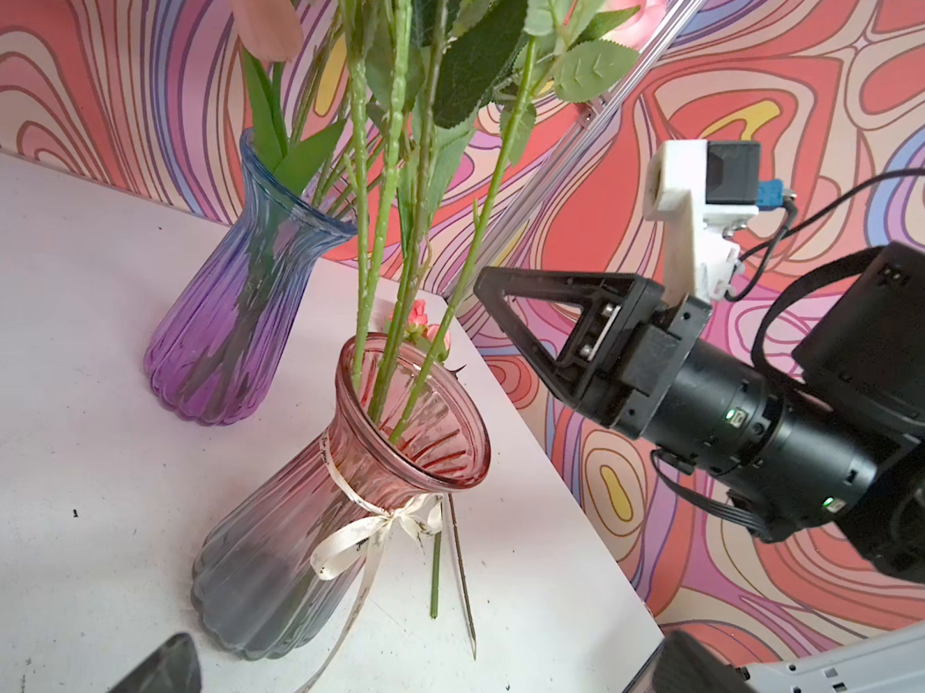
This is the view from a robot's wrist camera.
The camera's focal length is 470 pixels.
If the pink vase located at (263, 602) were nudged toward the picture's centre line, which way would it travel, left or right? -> Right.
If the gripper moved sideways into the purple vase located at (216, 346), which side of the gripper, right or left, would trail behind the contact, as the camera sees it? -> Right.
